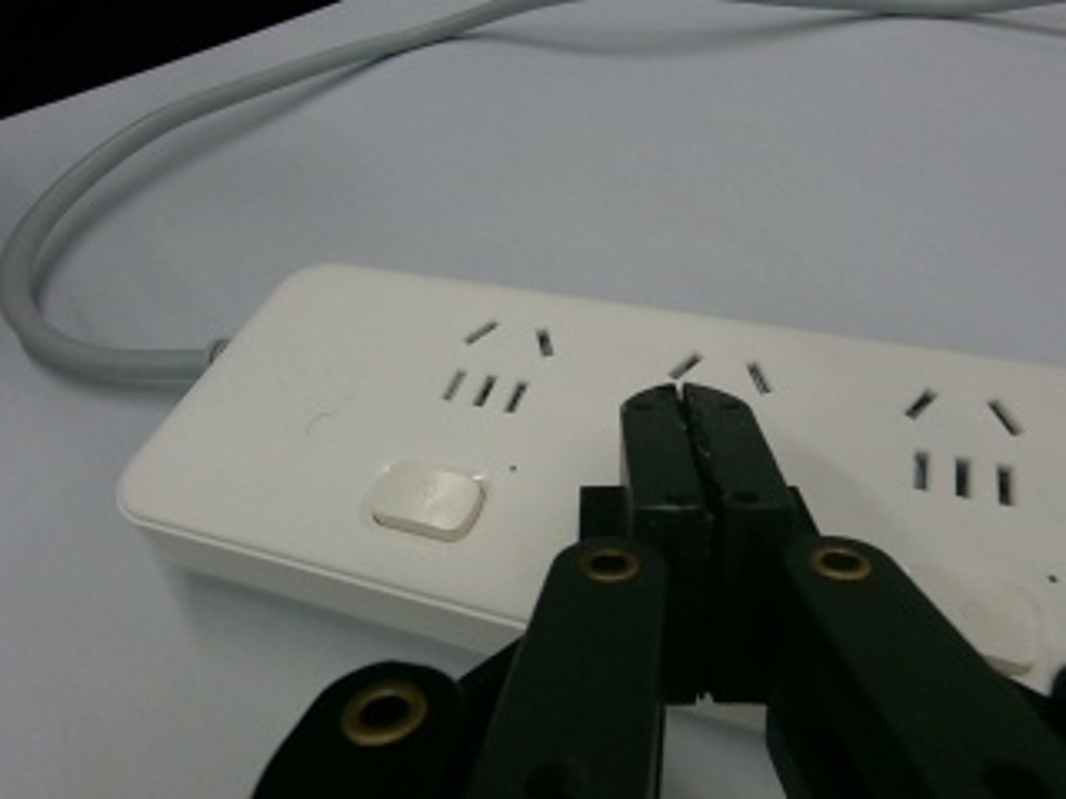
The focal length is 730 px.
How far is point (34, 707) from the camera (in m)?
0.13
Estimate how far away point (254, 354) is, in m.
0.15
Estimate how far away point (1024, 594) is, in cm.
10.2
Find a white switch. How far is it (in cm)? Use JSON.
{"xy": [428, 497], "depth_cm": 11.8}
